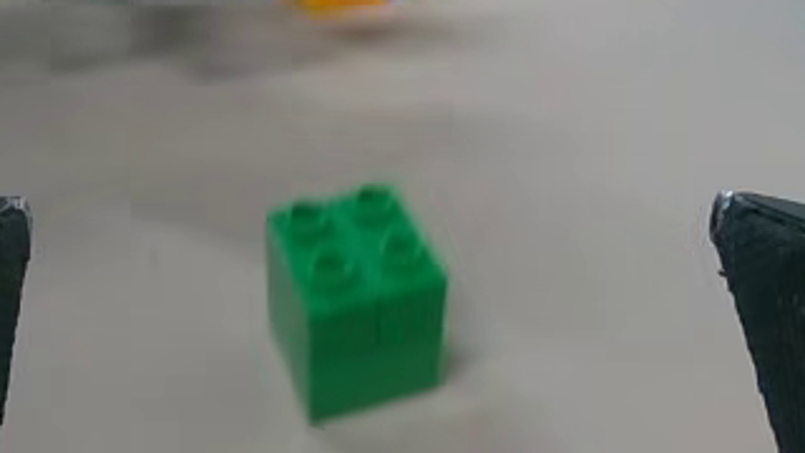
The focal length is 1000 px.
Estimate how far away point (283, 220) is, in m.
0.208
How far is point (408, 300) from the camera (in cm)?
19.6
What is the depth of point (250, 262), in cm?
25.2
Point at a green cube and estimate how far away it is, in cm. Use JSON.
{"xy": [355, 275], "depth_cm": 19.5}
